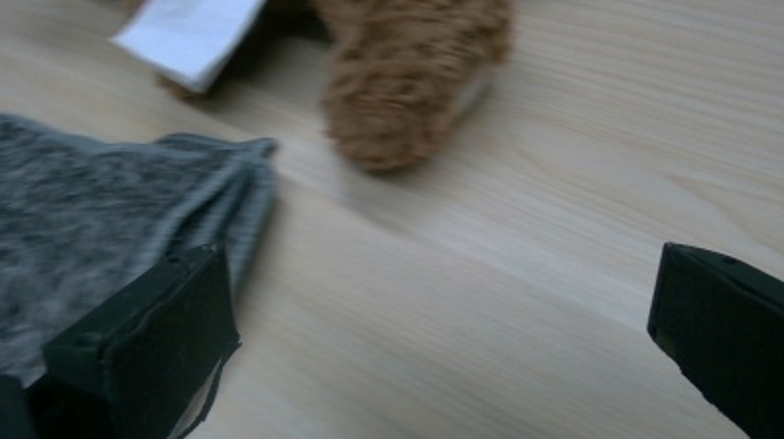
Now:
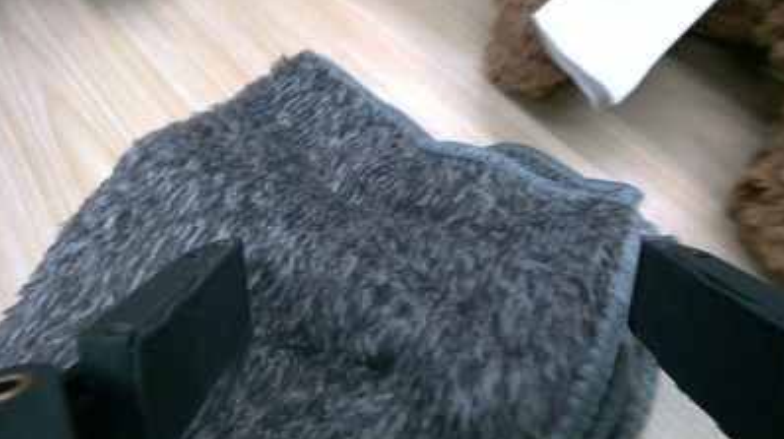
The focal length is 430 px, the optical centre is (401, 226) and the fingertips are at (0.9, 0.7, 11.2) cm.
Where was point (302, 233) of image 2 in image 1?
out of view
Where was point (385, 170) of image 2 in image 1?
[53, 180]
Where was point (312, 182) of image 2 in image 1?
out of view
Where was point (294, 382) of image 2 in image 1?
out of view
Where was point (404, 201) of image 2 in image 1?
[63, 197]
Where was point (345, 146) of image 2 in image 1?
[26, 173]
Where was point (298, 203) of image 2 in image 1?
out of view
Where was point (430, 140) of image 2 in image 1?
[101, 149]
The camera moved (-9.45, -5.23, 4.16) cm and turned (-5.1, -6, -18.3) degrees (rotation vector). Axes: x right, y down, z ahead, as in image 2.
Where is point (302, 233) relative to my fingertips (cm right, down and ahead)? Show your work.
Match in image 1: out of view, so can't triangulate
Estimated depth ~ 10.6 cm
Right of the camera = (x - centre x) * depth / focal length = (302 - 401) * 10.6 / 430 = -2.4 cm
Down from the camera = (y - centre y) * depth / focal length = (233 - 226) * 10.6 / 430 = 0.2 cm
Offset = (right, down, depth) - fingertips = (-2.4, 0.2, 10.6) - (0.9, 0.7, 11.2) = (-3.3, -0.5, -0.6) cm
Would the fingertips close on that exact spot? maybe
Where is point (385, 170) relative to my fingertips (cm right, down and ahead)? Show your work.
Match in image 1: (53, 180)
Lens distortion: small
With the camera's turn undone = (53, 180) rotated by (5.1, 6, 18.3) degrees = (150, 51)
Parallax in x = 150 - 385 = -235 px
Pixels from centre = 150 - 401 = -251 px
Depth = (focal length * move right - pixels from centre * move ahead) / parallax = (430 * (-9.45) - (-251) * 4.16) / (-235) = (-4063.5 - (-1044.16)) / (-235) = -3019.34 / (-235) = 12.8 cm
Right of the camera = (x - centre x) * depth / focal length = (385 - 401) * 12.8 / 430 = -0.5 cm
Down from the camera = (y - centre y) * depth / focal length = (170 - 226) * 12.8 / 430 = -1.7 cm
Offset = (right, down, depth) - fingertips = (-0.5, -1.7, 12.8) - (0.9, 0.7, 11.2) = (-1.4, -2.4, 1.6) cm
Would the fingertips close on that exact spot? no
